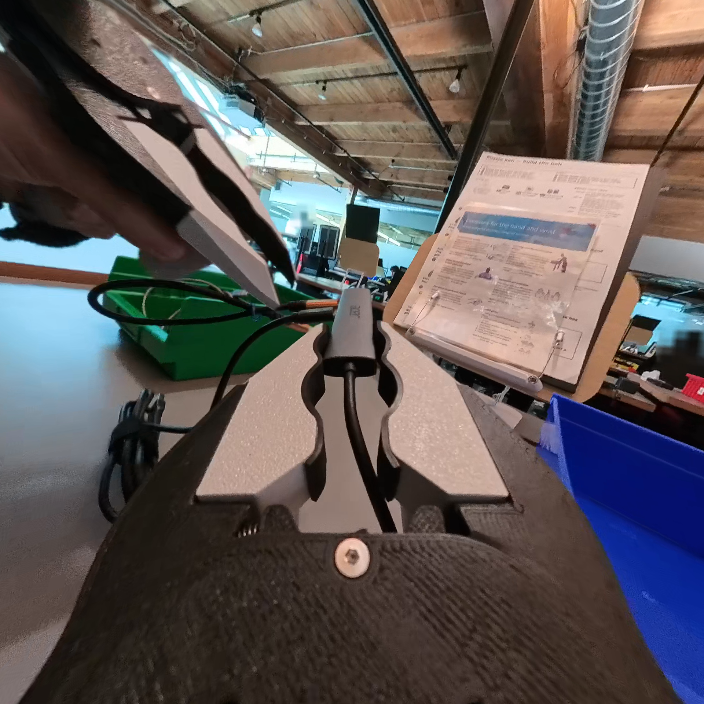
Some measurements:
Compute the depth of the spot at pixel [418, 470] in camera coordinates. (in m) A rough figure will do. 0.07 m, roughly.
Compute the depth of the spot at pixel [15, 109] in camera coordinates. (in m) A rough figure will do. 0.12 m, roughly.
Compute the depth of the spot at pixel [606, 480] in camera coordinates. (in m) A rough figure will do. 0.35 m, roughly.
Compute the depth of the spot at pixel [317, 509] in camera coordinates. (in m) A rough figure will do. 0.23 m, roughly.
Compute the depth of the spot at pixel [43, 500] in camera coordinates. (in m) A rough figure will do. 0.17 m, roughly.
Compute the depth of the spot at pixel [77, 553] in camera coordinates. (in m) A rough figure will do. 0.15 m, roughly.
